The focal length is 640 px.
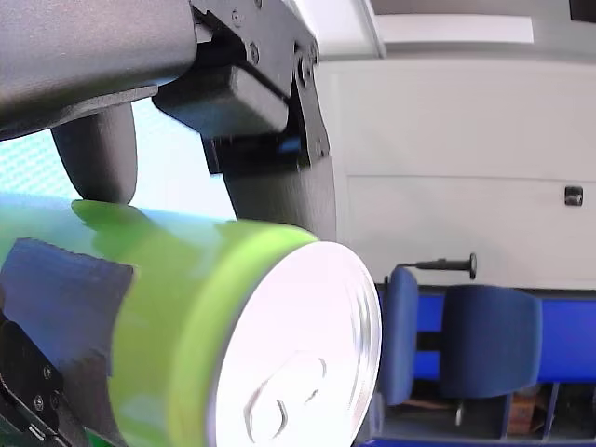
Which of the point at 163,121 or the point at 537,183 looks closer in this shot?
the point at 163,121

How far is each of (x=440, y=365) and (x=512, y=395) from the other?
635 millimetres

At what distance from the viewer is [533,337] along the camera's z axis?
2.03m

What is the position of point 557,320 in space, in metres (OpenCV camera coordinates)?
(1.218, 0.259, 2.234)

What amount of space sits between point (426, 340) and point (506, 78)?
1.01 metres

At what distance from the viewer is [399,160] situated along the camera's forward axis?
2.28m

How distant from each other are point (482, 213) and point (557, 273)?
400 millimetres

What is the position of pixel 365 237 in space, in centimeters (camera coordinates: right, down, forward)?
(43.1, -7.5, 242.4)

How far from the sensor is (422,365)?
2.56 m

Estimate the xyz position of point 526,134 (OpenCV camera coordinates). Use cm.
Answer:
(100.2, -44.8, 206.8)

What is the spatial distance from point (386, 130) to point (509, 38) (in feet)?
2.10

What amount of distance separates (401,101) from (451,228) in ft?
1.69

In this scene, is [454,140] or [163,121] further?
[454,140]

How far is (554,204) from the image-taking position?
2.11 metres

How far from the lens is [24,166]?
243mm

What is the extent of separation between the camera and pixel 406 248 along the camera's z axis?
2.38 metres

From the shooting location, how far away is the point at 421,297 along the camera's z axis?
233.1 centimetres

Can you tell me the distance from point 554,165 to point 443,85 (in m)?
0.52

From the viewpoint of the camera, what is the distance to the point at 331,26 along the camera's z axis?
2.15 m

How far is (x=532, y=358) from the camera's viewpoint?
2012mm
